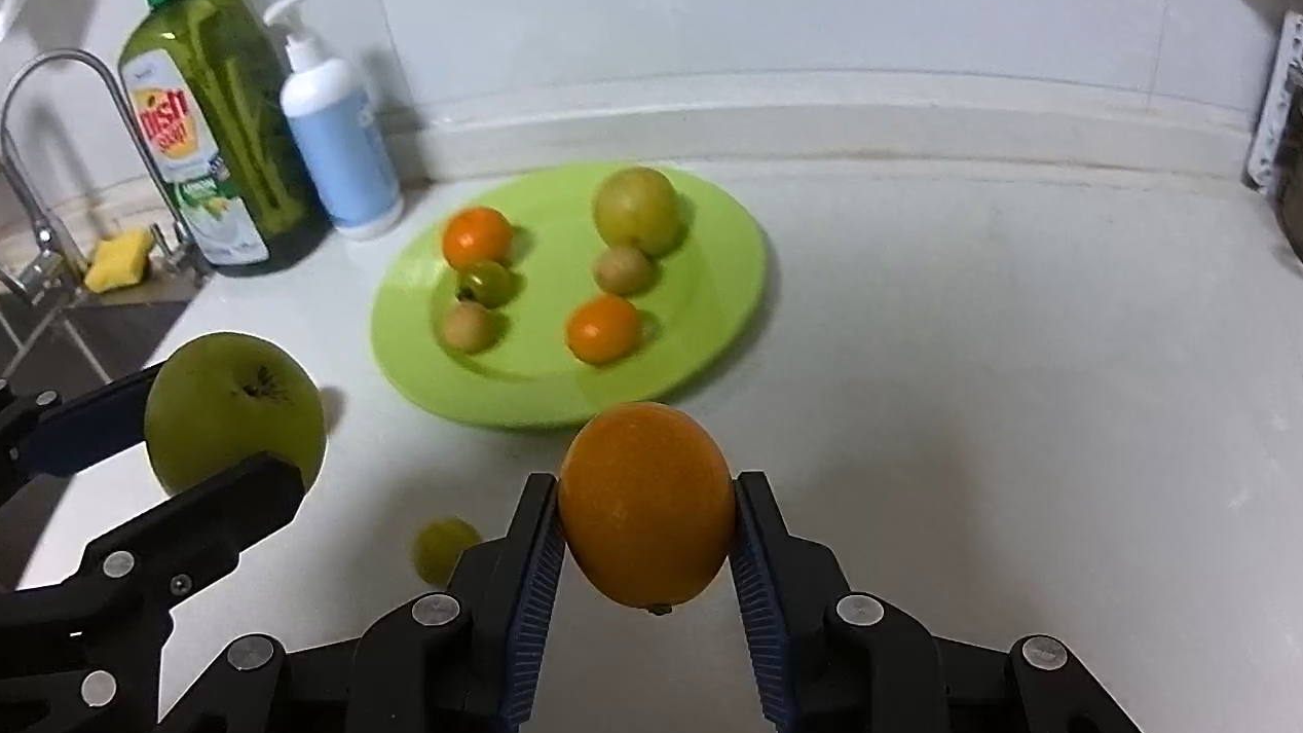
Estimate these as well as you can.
Query: In this photo, which edge of the orange @ (644, 486) faces toward the green soap bottle @ (199, 69): right or left?
[1] right
[2] left
Result: 2
Query: Nudge the green apple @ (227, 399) a little rightward in the picture: are the orange @ (644, 486) and the green apple then further apart or closer together?
[1] closer together
[2] further apart
Result: 1
Query: Would a depth camera at this viewpoint give the green soap bottle @ (199, 69) a lesser depth reading than the orange @ (644, 486)?
[1] no
[2] yes
Result: 1
Query: Sharing only one half of the picture, right or left, which half would mostly leave out the green apple?
[1] right
[2] left
Result: 1
Query: In a y-up frame laid over the photo, is the y component of the offset vector from the green soap bottle @ (199, 69) toward the orange @ (644, 486) negative or positive?
[1] positive
[2] negative
Result: 2
Query: If both were the same real size, which would look bigger in the photo: the green soap bottle @ (199, 69) or the green apple?
[1] the green apple
[2] the green soap bottle
Result: 1
